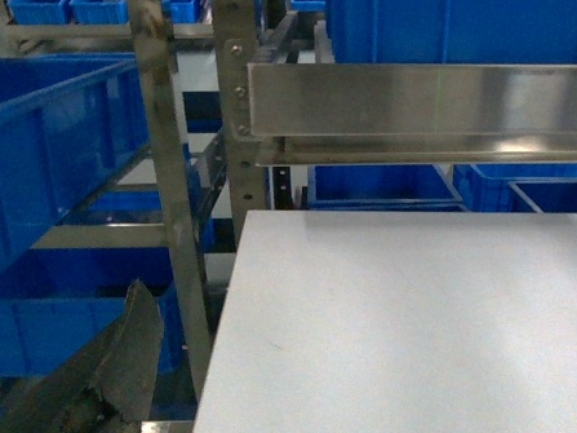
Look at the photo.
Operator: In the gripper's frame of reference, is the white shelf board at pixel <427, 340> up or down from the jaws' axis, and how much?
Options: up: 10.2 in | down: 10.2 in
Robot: down: 10.2 in
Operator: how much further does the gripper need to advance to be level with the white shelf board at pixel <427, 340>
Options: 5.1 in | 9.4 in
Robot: 9.4 in
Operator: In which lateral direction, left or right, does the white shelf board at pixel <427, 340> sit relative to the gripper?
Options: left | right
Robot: right
